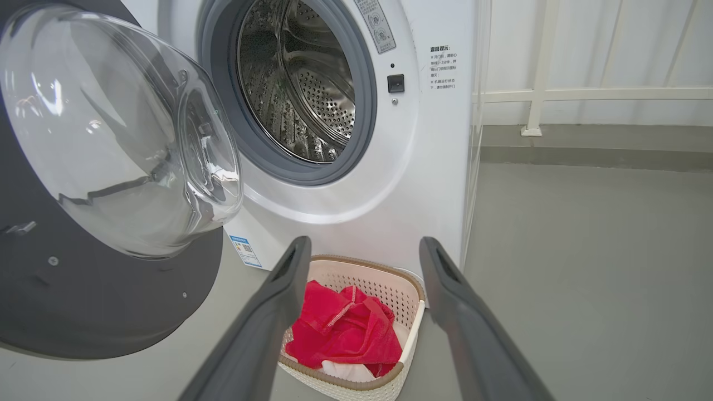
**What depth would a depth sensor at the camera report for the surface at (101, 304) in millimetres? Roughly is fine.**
220

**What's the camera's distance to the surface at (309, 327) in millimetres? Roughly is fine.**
467

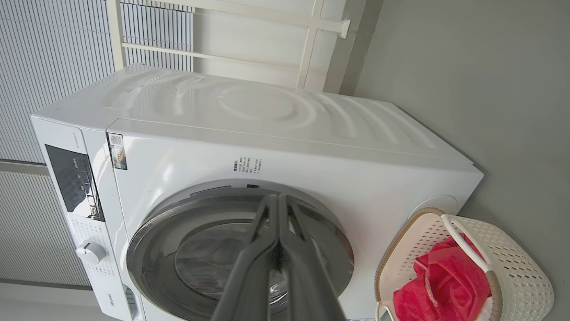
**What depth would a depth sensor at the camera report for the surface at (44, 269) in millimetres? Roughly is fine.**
1773

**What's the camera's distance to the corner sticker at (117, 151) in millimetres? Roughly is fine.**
387

